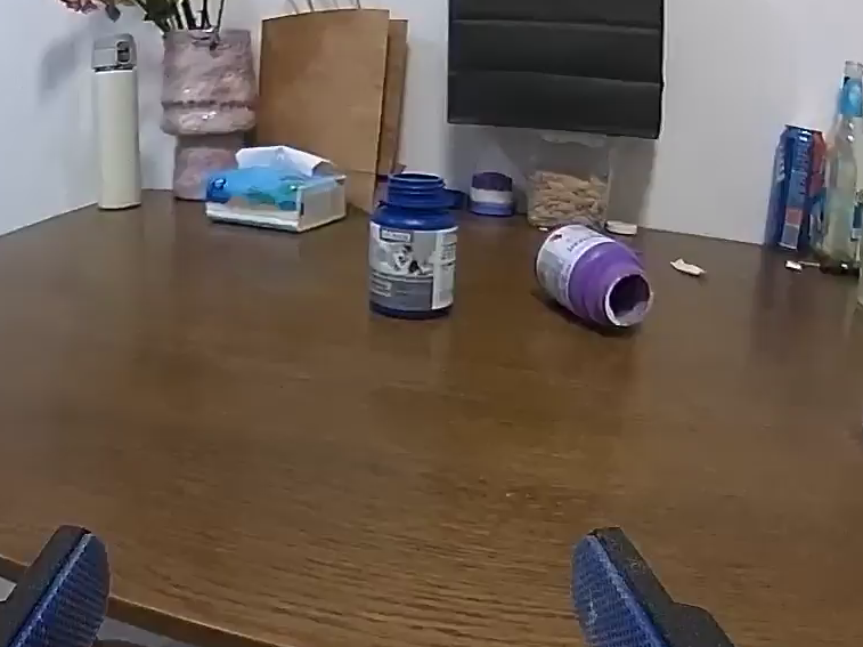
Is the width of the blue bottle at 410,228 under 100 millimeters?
yes
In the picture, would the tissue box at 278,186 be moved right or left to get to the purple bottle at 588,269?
right
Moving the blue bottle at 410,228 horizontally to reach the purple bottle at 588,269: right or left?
right
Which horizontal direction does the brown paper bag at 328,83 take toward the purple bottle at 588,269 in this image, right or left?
right
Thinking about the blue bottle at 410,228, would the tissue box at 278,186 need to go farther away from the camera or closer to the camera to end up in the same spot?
closer
